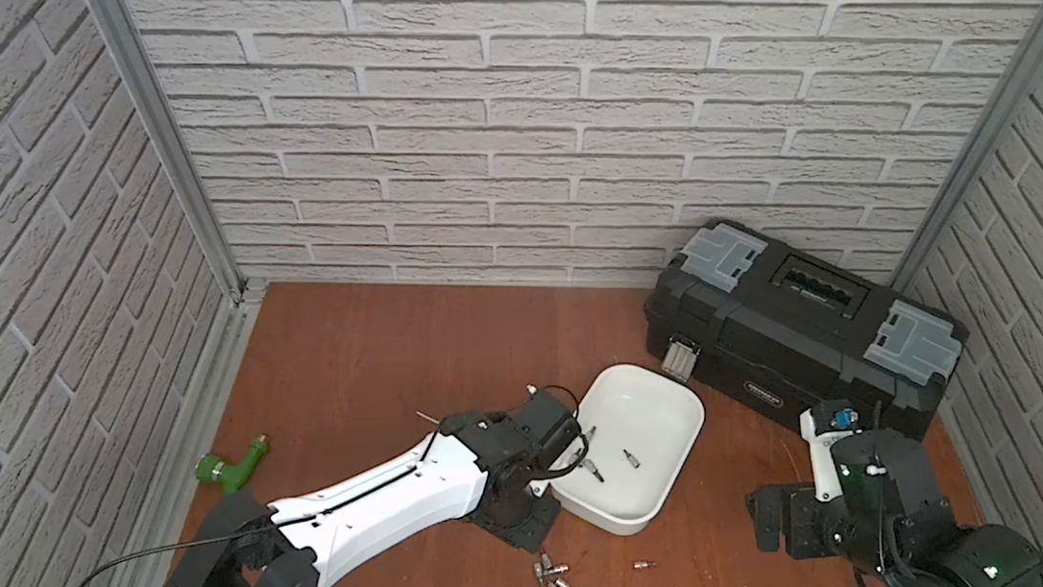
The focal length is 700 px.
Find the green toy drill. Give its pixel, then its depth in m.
(237, 479), 0.972 m
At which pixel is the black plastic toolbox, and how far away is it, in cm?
(886, 362), 90.1 cm
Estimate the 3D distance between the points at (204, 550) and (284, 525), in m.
0.057
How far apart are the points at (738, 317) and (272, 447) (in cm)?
69.4
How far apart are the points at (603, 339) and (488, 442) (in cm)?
57.2
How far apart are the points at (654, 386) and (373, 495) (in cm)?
58.4
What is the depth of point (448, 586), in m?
0.896
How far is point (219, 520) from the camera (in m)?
0.465
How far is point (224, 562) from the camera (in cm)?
46.0
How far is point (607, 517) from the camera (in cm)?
88.2
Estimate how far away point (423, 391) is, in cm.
109.5
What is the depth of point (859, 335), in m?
0.931
